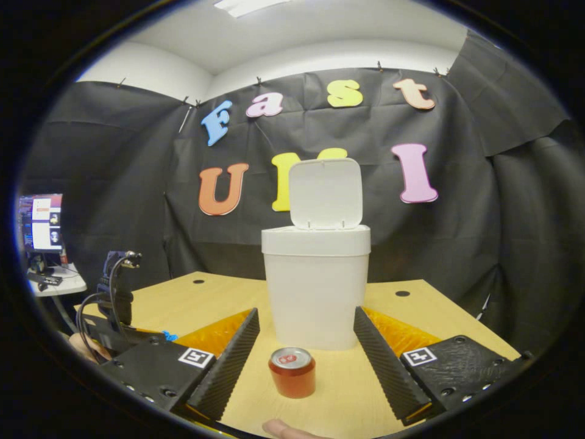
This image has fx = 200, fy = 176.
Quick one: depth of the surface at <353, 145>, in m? Roughly 0.803 metres
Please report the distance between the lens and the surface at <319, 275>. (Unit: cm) Roughly 32.0 centimetres
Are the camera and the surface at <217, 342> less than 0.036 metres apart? No
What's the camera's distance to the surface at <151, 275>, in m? Roughly 0.881 metres
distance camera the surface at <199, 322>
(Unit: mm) Roughly 445 millimetres
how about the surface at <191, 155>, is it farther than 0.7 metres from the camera Yes
